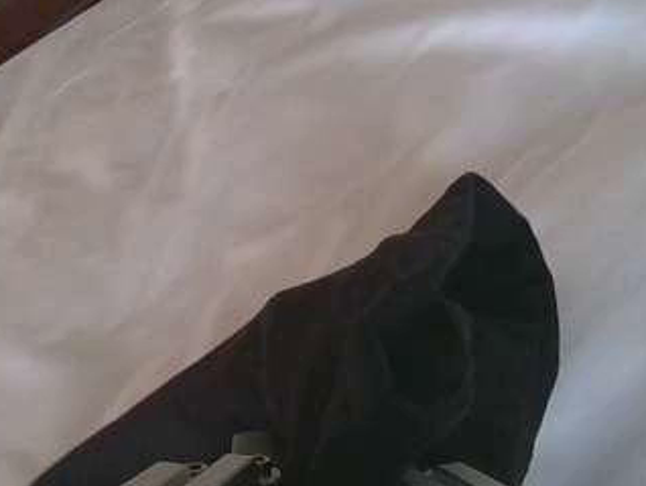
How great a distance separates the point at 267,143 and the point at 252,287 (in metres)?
0.139

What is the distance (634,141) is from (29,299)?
1.343 ft

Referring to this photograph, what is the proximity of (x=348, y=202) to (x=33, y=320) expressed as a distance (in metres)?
0.247

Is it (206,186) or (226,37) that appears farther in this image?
(226,37)

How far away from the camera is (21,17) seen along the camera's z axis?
2.838m

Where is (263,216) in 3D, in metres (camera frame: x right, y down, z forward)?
(-0.035, -0.015, 0.463)

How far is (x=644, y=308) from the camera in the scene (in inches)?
10.37

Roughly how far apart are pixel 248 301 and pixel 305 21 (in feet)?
1.006

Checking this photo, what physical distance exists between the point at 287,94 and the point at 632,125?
26.9 cm

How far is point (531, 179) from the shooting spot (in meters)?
0.349

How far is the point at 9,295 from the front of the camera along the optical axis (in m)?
0.577

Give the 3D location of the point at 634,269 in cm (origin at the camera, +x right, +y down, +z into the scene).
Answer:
(10.4, 0.9, 27.7)

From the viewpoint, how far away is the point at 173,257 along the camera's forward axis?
49.4cm

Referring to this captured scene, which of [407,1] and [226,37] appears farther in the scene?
[226,37]

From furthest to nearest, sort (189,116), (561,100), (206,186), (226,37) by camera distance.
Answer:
(226,37) > (189,116) > (206,186) > (561,100)

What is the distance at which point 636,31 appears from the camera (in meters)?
0.390

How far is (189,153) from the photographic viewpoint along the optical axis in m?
0.587

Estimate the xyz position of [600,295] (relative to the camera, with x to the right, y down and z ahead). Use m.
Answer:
(0.093, 0.018, 0.277)

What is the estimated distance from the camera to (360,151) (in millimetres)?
452

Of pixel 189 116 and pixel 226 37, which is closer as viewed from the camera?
pixel 189 116

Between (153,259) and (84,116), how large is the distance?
14.77 inches

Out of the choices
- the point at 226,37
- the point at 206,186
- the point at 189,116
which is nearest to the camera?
the point at 206,186

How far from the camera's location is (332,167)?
45.8cm
